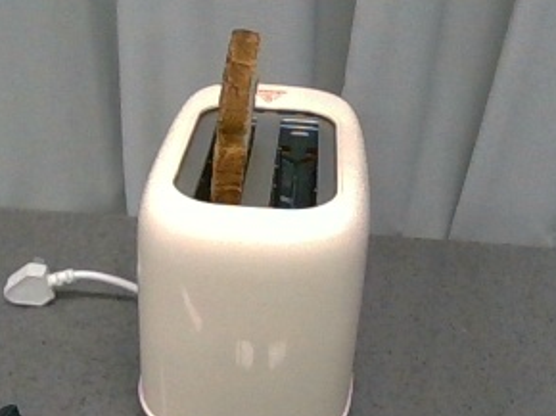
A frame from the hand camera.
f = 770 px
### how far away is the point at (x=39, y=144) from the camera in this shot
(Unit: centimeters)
71.0 centimeters

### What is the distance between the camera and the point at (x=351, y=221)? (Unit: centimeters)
40.5 centimeters

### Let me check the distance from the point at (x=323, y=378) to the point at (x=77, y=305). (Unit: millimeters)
247 millimeters

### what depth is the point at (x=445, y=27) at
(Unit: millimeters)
639 millimeters

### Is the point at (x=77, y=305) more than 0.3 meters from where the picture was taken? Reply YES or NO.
YES

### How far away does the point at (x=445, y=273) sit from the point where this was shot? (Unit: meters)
0.666 meters

